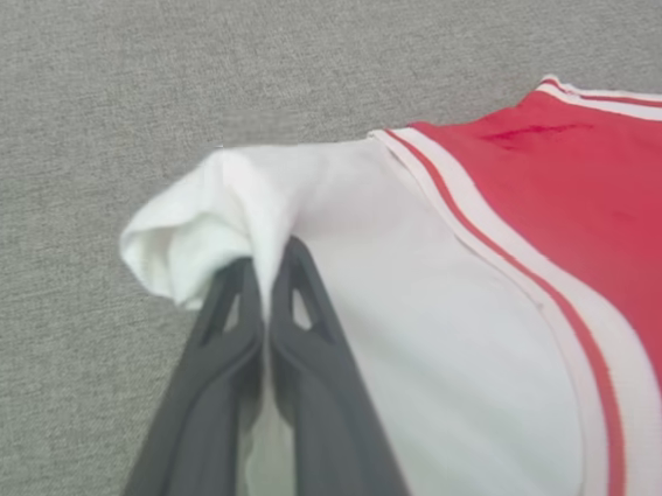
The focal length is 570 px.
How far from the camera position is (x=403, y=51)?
247 millimetres

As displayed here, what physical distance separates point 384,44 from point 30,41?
0.15 metres

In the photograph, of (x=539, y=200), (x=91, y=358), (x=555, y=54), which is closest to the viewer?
(x=91, y=358)

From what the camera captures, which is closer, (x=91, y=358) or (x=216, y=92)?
(x=91, y=358)

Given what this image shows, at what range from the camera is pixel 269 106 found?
0.22m

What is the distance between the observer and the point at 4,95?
0.715 ft

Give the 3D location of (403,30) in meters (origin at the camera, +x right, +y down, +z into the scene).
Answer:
(0.032, -0.098, 0.253)

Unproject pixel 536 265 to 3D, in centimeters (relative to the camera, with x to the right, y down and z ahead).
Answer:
(6.3, 0.5, 18.0)

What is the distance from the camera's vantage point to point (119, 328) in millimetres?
177

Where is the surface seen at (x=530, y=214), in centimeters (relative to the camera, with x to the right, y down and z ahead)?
(6.7, -1.2, 19.7)

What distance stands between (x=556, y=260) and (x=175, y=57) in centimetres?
16.8

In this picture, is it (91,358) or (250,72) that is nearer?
(91,358)

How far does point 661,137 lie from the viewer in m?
0.23

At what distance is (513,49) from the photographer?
0.25m

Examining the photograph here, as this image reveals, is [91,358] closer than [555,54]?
Yes

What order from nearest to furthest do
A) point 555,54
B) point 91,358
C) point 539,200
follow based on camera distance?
point 91,358 < point 539,200 < point 555,54

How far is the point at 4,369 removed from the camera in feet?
0.55

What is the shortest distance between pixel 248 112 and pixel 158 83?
0.133 feet

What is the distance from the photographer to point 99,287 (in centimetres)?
18.2

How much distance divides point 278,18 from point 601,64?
5.68 inches

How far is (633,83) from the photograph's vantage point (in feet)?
0.81

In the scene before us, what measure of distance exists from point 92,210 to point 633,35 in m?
0.25

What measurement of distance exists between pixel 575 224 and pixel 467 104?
0.07 m
